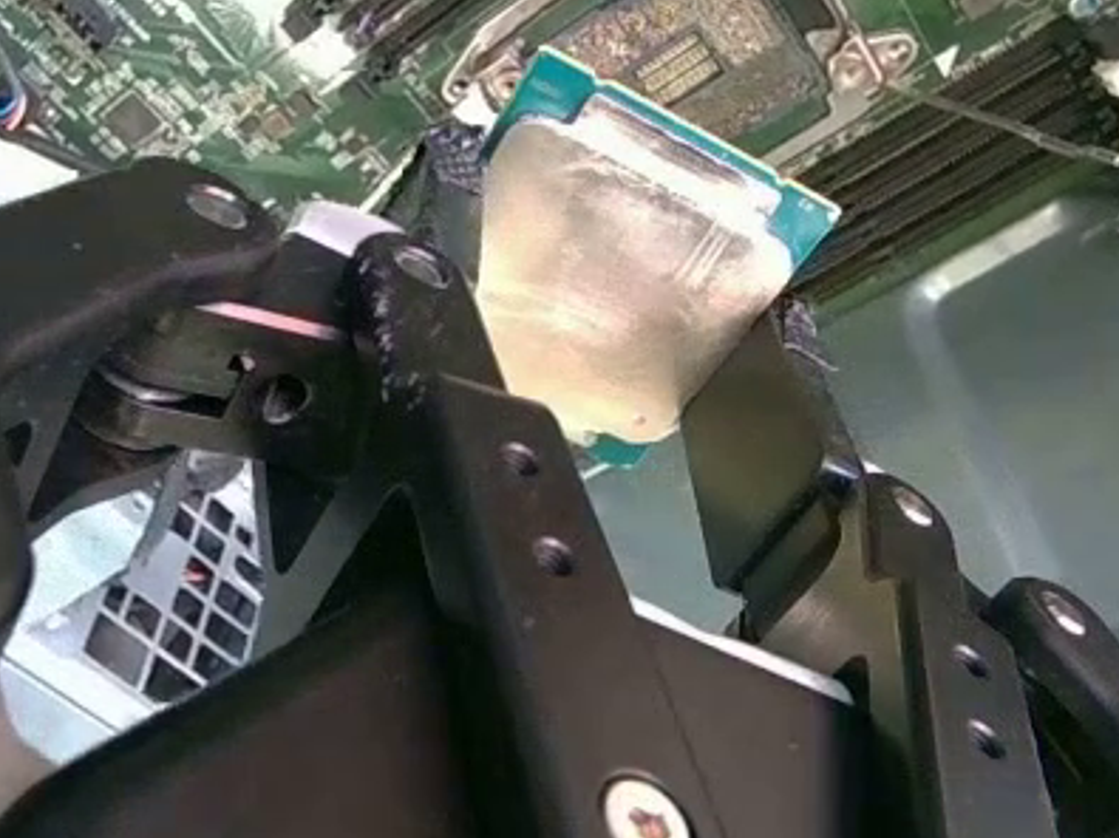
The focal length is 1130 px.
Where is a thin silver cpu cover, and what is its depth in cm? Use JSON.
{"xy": [641, 239], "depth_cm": 14.3}
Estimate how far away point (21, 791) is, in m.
0.061
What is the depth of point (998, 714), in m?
0.089
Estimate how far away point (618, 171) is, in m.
0.138
